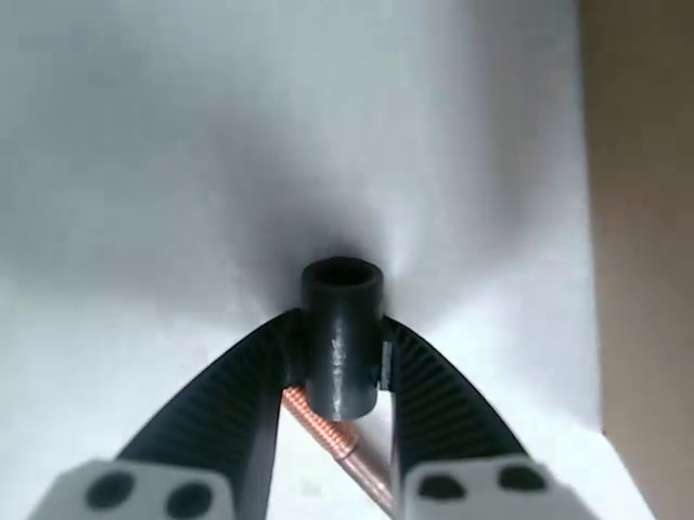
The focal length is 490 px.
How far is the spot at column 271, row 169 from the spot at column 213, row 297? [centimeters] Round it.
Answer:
It comes to 4 centimeters.
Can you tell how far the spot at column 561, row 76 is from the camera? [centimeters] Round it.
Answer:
The depth is 10 centimeters.
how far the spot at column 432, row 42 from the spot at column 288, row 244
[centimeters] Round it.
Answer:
It comes to 5 centimeters.
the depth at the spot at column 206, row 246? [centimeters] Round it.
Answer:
Close to 12 centimeters.
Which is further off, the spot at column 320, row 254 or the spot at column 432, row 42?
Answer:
Farther: the spot at column 320, row 254
